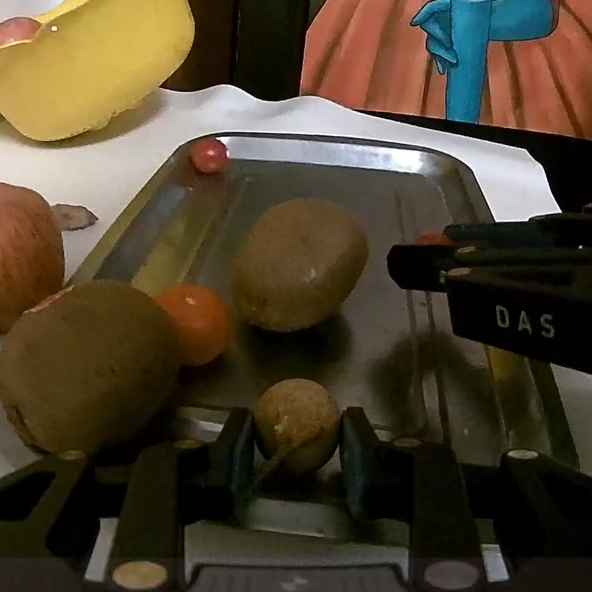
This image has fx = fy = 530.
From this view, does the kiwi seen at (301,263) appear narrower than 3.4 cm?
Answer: No
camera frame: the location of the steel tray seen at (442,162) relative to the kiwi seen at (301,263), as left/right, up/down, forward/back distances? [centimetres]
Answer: 10.3 cm right, 8.3 cm up, 15.9 cm forward
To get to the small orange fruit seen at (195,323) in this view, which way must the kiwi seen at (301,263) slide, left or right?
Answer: Left
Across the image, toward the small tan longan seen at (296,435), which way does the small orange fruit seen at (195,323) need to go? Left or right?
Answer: Right
